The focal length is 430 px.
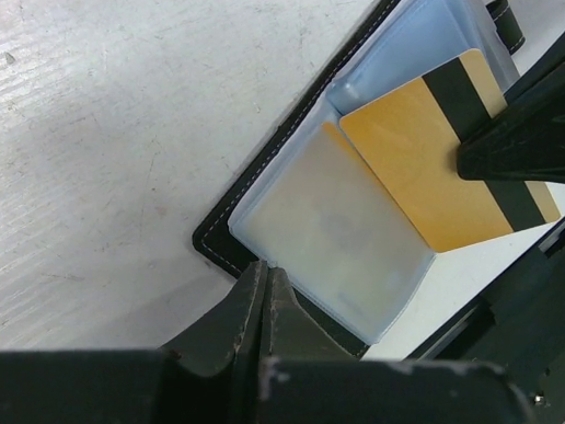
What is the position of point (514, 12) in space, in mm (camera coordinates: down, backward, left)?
(-97, -211, -113)

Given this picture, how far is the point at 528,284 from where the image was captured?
0.264 meters

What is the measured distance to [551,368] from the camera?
0.938 feet

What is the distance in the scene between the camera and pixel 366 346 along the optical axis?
0.644ft

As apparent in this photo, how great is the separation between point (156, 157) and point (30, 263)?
5.2cm

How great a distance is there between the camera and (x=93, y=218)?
5.51 inches

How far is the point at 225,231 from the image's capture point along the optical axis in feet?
0.522

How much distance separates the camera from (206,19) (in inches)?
5.73

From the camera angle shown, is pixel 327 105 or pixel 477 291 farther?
pixel 477 291

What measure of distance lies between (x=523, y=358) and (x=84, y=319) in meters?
0.262

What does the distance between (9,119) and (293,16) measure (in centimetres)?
10.1

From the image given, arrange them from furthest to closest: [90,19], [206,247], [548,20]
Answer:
1. [548,20]
2. [206,247]
3. [90,19]

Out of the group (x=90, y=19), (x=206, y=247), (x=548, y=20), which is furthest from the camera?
(x=548, y=20)

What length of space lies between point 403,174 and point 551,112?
0.055m

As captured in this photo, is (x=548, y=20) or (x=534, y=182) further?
(x=548, y=20)

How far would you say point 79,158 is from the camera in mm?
135

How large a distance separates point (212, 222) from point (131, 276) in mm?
34

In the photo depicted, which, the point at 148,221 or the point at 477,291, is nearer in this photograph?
the point at 148,221

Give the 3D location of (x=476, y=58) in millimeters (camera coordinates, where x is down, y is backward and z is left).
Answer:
(-49, -139, -62)

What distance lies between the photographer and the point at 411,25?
16.8 cm

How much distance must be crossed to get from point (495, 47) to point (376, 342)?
0.141 meters

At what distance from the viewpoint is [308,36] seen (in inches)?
6.45

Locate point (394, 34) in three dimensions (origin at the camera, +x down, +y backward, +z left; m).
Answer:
(-0.068, -0.166, -0.043)
